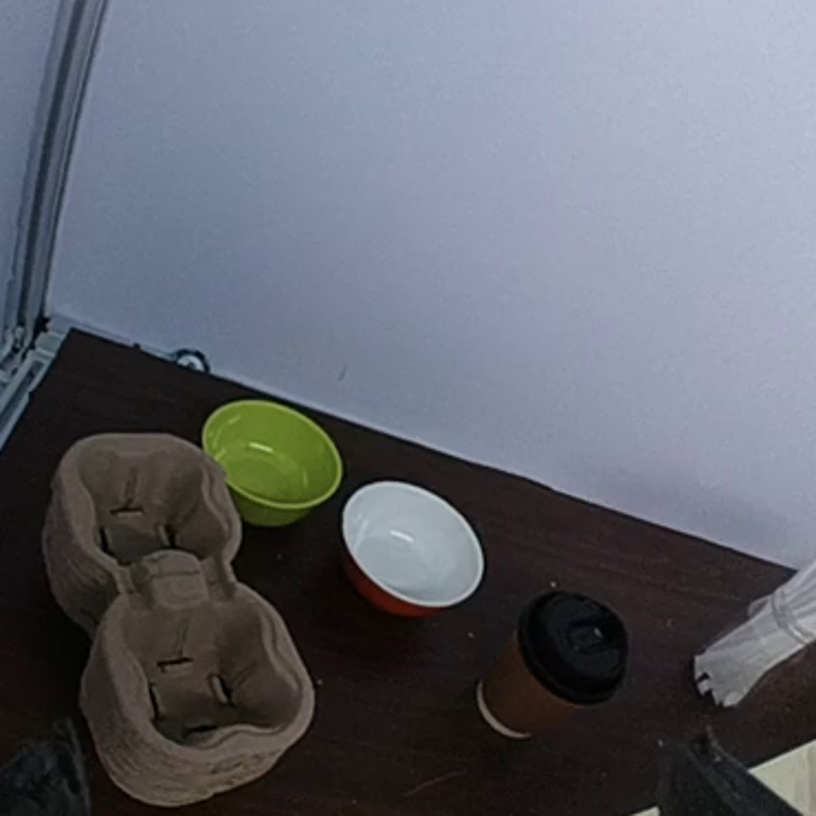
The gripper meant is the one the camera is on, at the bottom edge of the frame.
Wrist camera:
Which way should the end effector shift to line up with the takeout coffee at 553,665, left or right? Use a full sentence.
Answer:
Relative to the end effector, the takeout coffee at 553,665 falls on the right.
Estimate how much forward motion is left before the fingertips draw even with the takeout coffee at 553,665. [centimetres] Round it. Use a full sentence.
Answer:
The forward distance from the fingertips along the gripper's pointing direction to the takeout coffee at 553,665 is 28 centimetres.
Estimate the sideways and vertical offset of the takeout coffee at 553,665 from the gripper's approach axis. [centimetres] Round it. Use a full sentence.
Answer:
The in-plane displacement from the gripper axis to the takeout coffee at 553,665 amounts to 12 centimetres right and 26 centimetres down.
